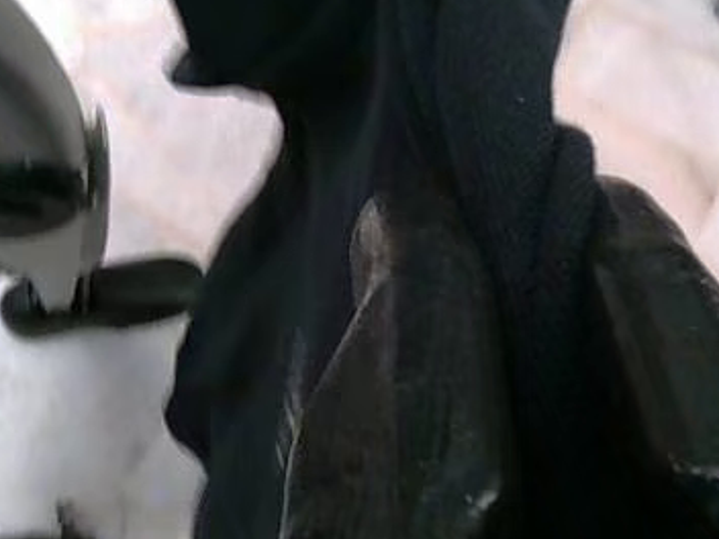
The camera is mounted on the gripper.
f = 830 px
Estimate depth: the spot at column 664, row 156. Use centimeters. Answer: About 88.2 cm from the camera.
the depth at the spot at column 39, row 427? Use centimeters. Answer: The depth is 74.5 cm.
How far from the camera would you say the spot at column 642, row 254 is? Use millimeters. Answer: About 66 mm from the camera.
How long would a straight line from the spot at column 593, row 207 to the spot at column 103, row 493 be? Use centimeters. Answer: roughly 73.4 cm
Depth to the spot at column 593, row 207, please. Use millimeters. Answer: Roughly 72 mm from the viewpoint.
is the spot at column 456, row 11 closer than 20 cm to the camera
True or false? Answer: True.
